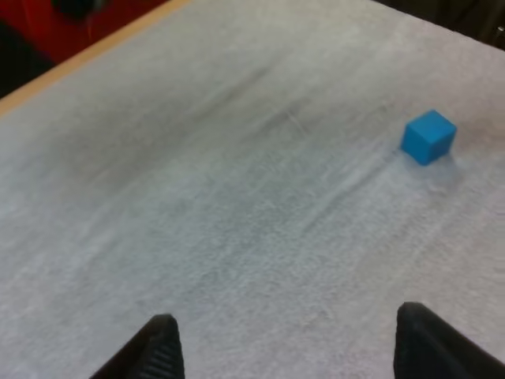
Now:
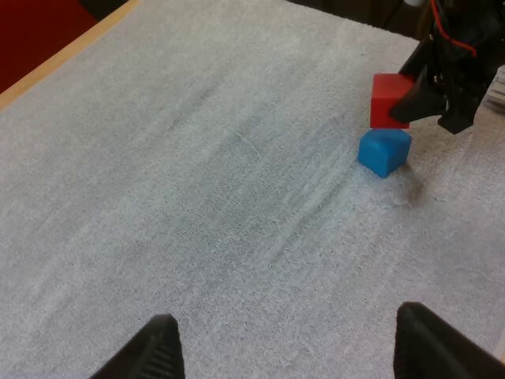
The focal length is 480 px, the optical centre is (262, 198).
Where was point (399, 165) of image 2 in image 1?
[441, 155]
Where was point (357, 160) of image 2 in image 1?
[399, 147]
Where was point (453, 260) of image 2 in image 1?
[482, 250]
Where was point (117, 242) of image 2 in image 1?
[163, 198]
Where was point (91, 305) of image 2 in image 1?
[133, 250]
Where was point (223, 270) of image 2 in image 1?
[256, 234]
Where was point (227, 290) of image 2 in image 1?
[258, 251]
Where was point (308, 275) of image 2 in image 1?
[337, 247]
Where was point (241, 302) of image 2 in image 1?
[270, 263]
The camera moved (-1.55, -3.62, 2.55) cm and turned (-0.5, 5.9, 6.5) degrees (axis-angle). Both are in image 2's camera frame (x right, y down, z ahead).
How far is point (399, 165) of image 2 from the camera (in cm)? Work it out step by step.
Match in image 1: (441, 155)
Lens distortion: small
With the camera's turn undone = (441, 155) rotated by (0.5, -5.9, -6.5) degrees = (381, 136)
Parallax in y = 136 - 165 = -29 px
Pixels from centre = 136 - 198 = -62 px
Depth = (focal length × move down - pixels from centre × move ahead) / parallax = (480 × (-3.62) - (-62) × 2.55) / (-29) = (-1737.6 - (-158.1)) / (-29) = -1579.5 / (-29) = 54.5 cm
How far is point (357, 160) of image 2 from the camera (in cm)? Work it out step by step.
Match in image 1: (399, 147)
Lens distortion: small
With the camera's turn undone = (399, 147) rotated by (0.5, -5.9, -6.5) degrees = (340, 132)
Parallax in y = 132 - 160 = -28 px
Pixels from centre = 132 - 198 = -66 px
Depth = (focal length × move down - pixels from centre × move ahead) / parallax = (480 × (-3.62) - (-66) × 2.55) / (-28) = (-1737.6 - (-168.3)) / (-28) = -1569.3 / (-28) = 56.0 cm
